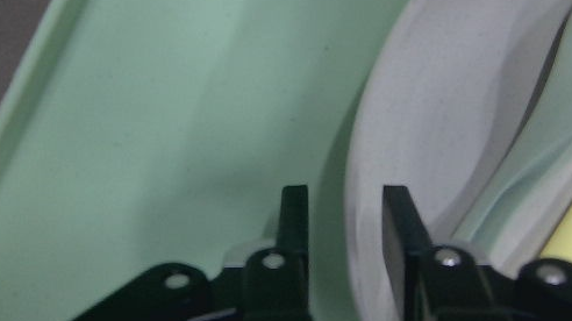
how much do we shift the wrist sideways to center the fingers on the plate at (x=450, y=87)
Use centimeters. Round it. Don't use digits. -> three centimetres right
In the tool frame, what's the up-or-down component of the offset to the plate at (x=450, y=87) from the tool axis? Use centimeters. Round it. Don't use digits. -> four centimetres up
